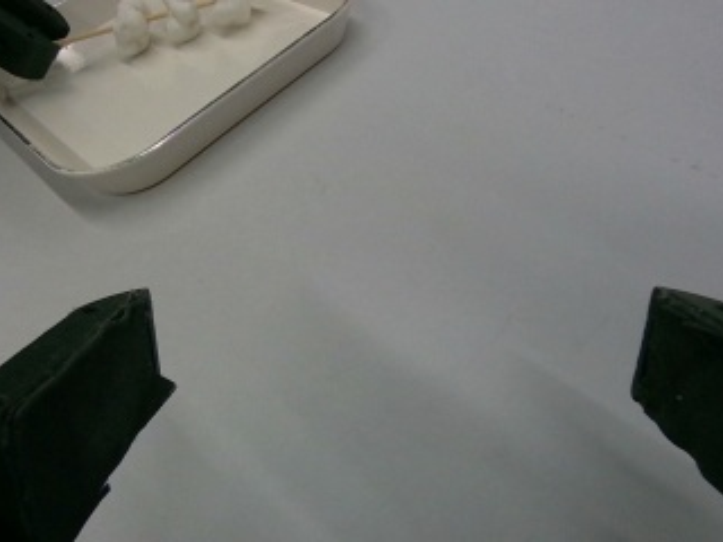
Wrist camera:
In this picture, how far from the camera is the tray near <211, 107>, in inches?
7.0 inches

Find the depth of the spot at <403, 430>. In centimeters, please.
11.9 centimeters

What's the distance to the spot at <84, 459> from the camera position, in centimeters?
6.6 centimeters

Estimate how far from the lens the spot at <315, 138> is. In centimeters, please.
18.7 centimeters

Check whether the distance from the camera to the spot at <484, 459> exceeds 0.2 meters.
no

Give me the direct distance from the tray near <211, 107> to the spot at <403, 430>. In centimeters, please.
13.2 centimeters

